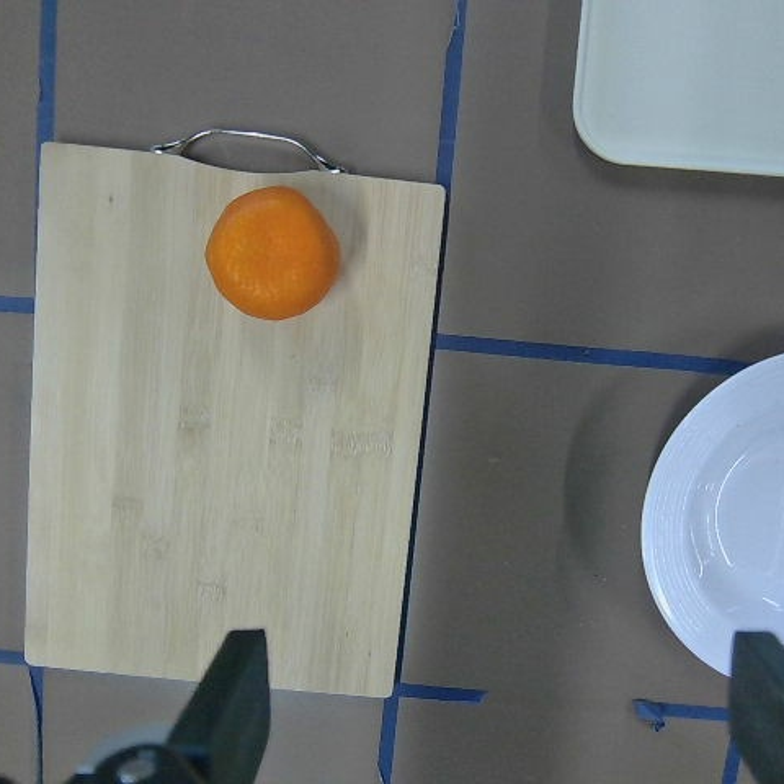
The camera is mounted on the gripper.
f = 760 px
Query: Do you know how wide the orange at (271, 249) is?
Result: Around 6.9 centimetres.
